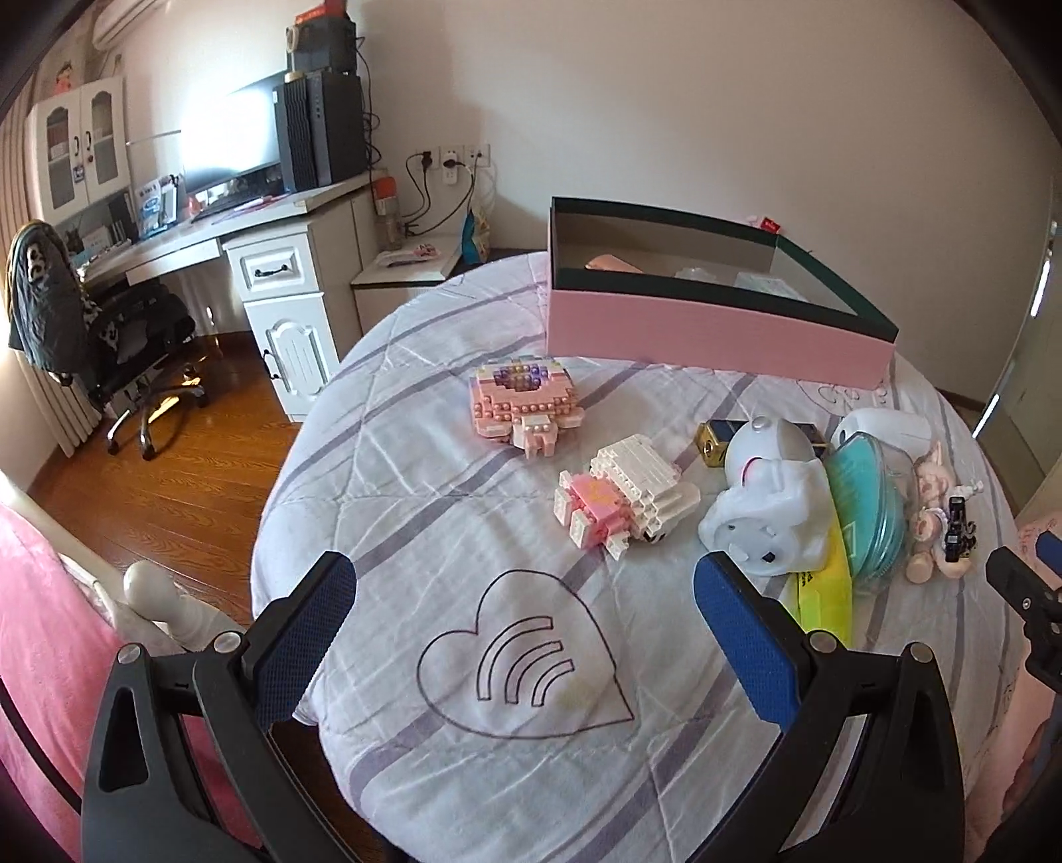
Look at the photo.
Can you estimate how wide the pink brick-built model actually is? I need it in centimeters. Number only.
5

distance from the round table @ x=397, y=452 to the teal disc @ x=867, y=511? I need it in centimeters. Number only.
21

